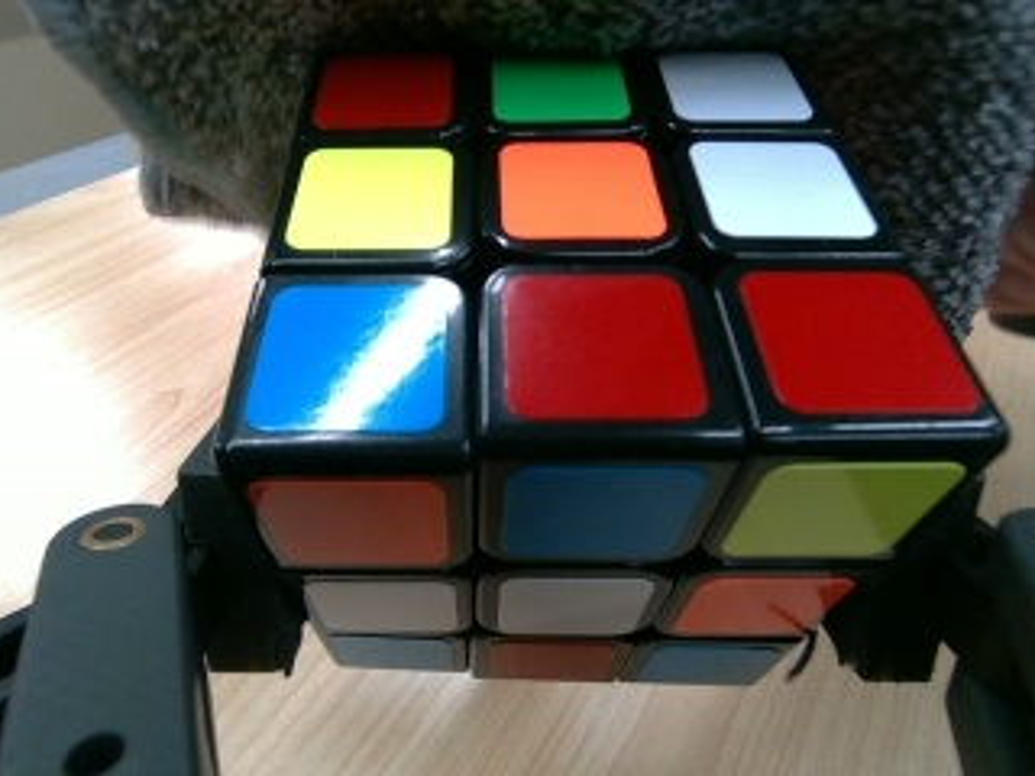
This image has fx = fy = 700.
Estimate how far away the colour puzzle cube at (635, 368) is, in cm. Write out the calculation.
Real size ≈ 6.3 cm
Edge pixels: (237, 368), (968, 368)
Apparent size = 968 - 237 = 731 px
Distance = focal length × real size / apparent size = 700 × 6.3 / 731 = 6.0 cm
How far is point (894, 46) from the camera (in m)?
0.095
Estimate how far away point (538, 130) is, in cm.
7.7
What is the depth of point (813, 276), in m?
0.064
